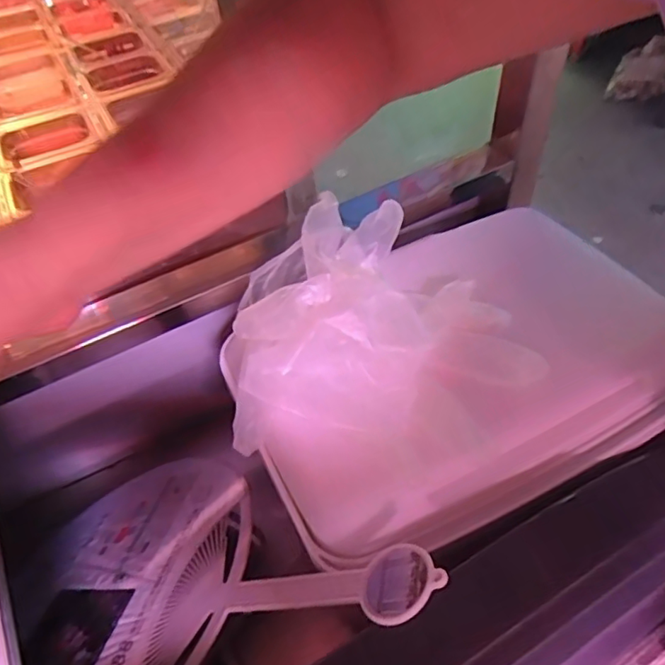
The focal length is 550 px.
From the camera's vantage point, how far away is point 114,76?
43.44 inches

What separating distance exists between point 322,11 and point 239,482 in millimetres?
331

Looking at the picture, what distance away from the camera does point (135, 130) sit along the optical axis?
0.258 m

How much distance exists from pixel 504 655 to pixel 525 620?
0.020 meters

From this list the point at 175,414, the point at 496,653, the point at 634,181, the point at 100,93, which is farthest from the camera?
the point at 634,181

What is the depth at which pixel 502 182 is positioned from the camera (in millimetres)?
557

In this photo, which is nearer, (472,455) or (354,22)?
(354,22)

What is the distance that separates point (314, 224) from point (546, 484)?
0.762ft

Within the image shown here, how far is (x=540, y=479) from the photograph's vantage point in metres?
0.342

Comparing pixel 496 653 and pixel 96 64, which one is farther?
pixel 96 64

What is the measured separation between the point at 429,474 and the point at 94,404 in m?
0.334

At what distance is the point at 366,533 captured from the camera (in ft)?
1.024

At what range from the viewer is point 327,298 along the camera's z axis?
343 mm

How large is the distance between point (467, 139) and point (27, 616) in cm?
62.7

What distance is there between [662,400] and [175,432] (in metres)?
0.454

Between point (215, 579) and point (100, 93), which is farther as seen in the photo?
point (100, 93)

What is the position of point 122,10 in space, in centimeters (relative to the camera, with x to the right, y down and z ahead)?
(-51.3, -78.8, 135.4)

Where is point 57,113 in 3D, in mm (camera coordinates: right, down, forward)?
(-492, -392, 988)

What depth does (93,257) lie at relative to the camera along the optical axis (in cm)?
25.4

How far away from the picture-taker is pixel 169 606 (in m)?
0.368

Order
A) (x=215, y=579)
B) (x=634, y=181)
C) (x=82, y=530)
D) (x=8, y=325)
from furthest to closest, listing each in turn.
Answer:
(x=634, y=181)
(x=82, y=530)
(x=215, y=579)
(x=8, y=325)

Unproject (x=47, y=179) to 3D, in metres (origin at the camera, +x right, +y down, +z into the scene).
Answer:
(-0.452, -0.243, 0.873)

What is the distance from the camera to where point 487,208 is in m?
0.572
